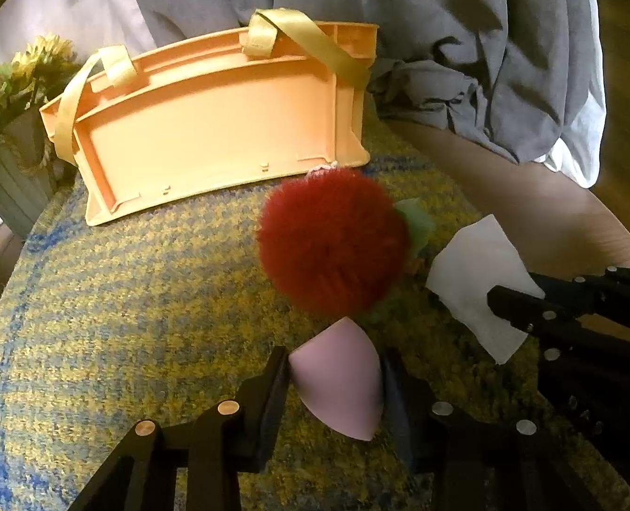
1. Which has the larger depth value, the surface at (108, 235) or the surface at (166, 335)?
The surface at (108, 235).
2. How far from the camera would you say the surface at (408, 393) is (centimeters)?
Approx. 7.8 cm.
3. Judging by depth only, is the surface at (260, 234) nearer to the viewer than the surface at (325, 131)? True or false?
True.
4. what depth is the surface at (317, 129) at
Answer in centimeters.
Approx. 23.7 cm.
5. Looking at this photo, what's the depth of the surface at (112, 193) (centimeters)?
Approx. 22.0 cm.
